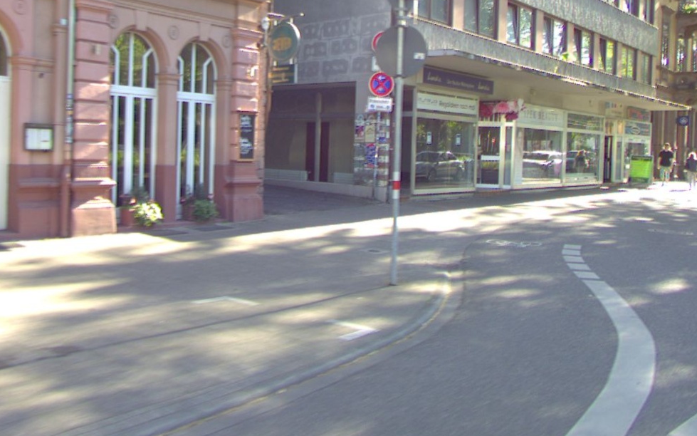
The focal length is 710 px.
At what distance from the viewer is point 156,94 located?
39.7 ft

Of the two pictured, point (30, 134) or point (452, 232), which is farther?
point (452, 232)

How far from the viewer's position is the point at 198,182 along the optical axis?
12901mm

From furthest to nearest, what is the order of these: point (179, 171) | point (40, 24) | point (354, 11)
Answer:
point (354, 11)
point (179, 171)
point (40, 24)

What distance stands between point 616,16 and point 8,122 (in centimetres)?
2754

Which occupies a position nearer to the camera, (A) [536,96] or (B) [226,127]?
(B) [226,127]

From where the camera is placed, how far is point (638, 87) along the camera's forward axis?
34.2 meters

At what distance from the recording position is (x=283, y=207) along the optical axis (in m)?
15.2

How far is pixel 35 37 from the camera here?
32.5 feet

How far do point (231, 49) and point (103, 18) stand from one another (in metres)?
3.05

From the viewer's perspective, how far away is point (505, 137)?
24.5m

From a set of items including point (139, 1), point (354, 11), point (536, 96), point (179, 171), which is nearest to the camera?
point (139, 1)

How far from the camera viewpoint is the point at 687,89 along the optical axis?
40618 millimetres

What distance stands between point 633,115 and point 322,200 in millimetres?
22315

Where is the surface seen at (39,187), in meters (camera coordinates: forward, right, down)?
(10.15, -4.69, -0.43)

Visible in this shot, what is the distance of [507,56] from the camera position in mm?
22983

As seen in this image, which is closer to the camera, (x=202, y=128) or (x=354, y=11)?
(x=202, y=128)

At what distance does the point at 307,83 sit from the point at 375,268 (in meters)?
12.8

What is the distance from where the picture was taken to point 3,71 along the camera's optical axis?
32.1ft

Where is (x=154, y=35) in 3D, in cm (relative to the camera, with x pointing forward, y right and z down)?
(1179, -337, -306)

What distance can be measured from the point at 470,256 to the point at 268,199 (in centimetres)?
647

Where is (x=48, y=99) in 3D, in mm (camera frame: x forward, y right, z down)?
(10207, -4609, -1738)

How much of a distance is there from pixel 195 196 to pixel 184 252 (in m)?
3.45
